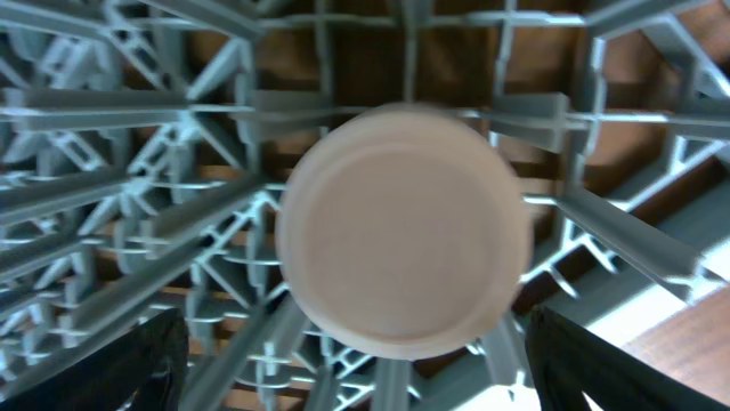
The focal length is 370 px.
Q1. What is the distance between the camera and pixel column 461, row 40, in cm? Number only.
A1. 16.3

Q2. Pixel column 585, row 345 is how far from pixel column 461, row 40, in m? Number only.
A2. 0.134

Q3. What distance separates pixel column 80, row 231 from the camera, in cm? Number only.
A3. 20.8

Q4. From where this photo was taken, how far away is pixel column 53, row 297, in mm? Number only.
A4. 226

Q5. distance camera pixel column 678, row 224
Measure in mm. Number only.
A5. 170

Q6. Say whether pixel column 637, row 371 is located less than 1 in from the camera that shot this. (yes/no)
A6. no

